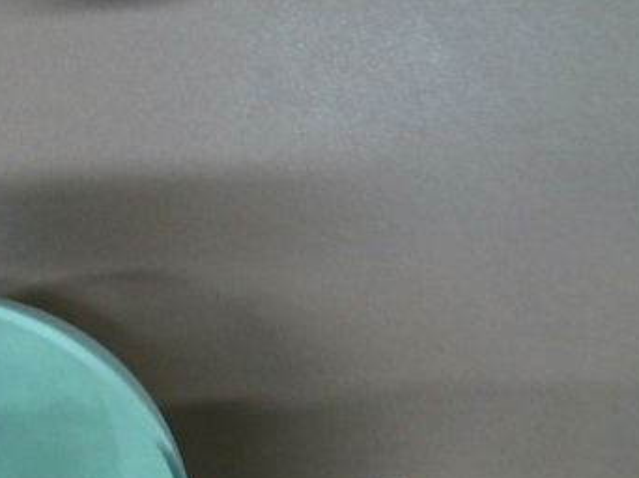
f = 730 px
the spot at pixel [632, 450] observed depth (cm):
24.1
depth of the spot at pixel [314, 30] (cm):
21.6
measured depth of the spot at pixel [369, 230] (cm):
22.5
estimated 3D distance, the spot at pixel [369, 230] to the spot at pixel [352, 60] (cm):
5.1
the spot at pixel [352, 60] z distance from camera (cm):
21.8
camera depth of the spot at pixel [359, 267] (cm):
22.6
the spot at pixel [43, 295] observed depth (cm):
21.8
